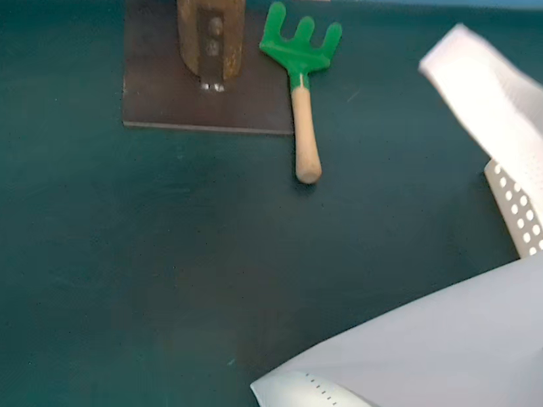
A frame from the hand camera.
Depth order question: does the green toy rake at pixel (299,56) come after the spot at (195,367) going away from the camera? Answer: yes
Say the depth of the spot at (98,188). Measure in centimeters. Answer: 35.3 centimeters
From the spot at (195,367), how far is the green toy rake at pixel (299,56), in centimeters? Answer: 26.7 centimeters
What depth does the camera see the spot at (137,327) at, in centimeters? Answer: 31.3 centimeters
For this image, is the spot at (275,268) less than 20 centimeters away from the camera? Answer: no
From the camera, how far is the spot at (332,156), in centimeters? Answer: 39.2 centimeters
